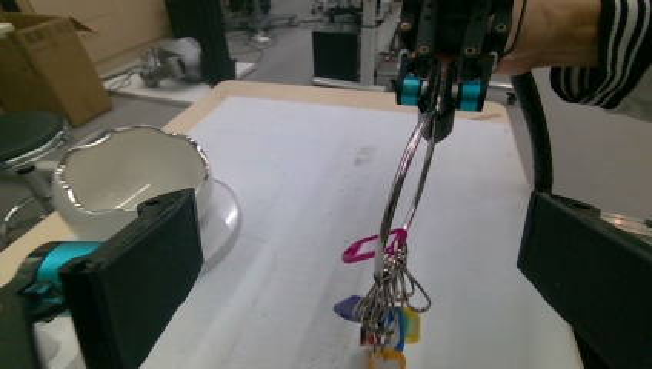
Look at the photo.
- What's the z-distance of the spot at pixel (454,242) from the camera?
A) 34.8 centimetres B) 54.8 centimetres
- A)
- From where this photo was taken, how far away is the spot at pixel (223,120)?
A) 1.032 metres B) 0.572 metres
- B)
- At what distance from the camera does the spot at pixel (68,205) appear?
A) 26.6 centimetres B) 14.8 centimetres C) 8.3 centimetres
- A)
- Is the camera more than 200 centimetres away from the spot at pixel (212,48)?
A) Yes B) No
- B)
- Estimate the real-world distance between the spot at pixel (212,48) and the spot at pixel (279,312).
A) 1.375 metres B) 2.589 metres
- A)
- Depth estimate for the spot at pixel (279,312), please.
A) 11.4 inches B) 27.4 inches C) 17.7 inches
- A)
